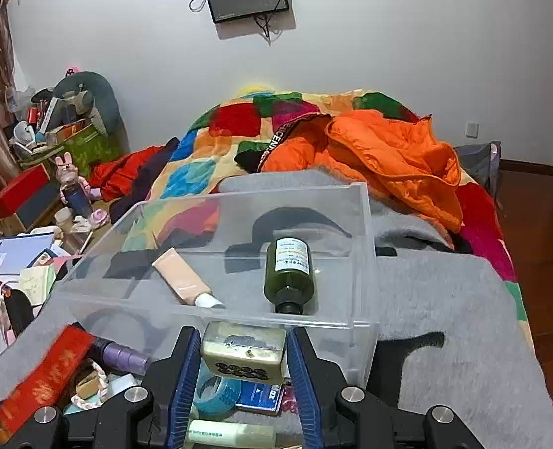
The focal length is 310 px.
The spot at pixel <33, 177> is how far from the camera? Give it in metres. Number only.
0.97
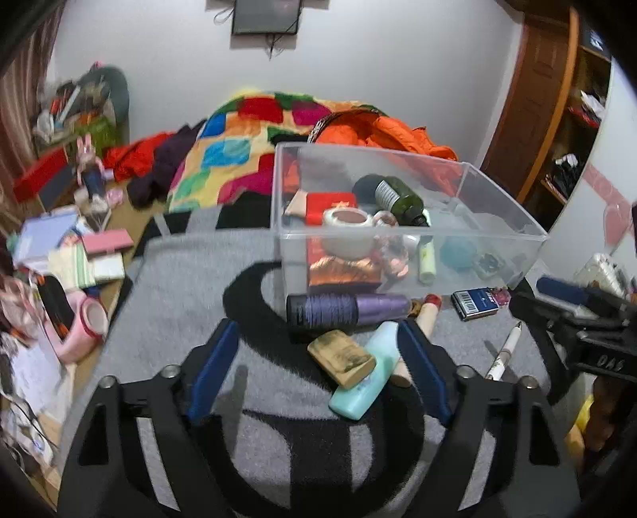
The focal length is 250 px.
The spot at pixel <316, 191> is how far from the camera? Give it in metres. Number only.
0.28
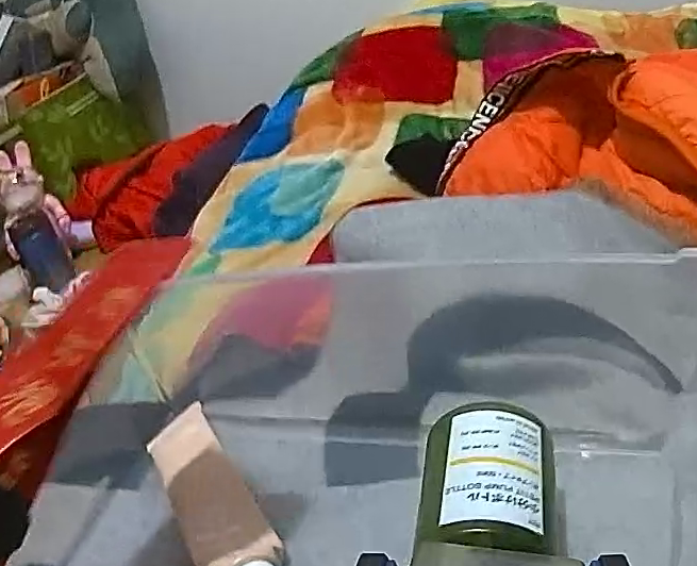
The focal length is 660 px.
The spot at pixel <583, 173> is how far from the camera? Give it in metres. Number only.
0.43
